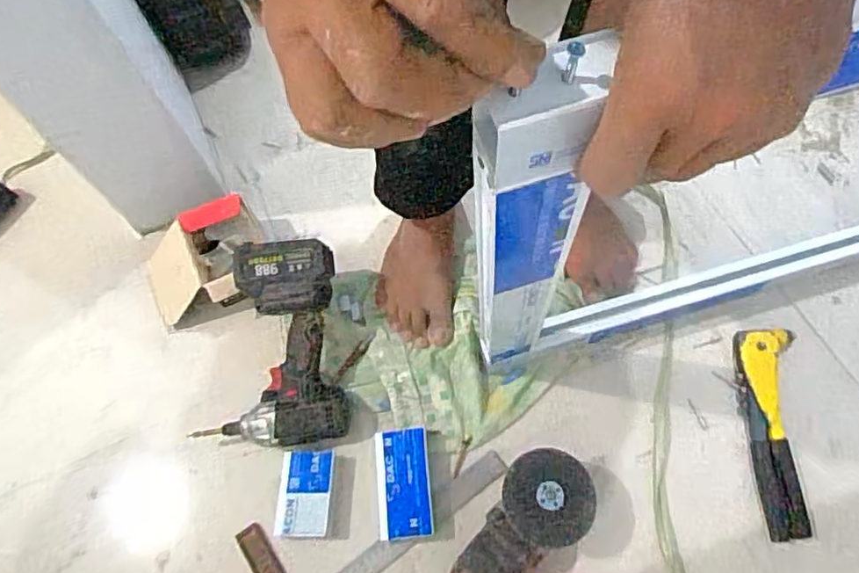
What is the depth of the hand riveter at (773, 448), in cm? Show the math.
Endpoints: (761, 328), (781, 542)
True size ≈ 26.0 cm
Size in pixels = √((781 − 761)² + (542 − 328)²) = 215 px
Focal length ≈ 610 px
Distance = focal length × true size / size in pixels = 610 × 26.0 / 215 = 73.8 cm
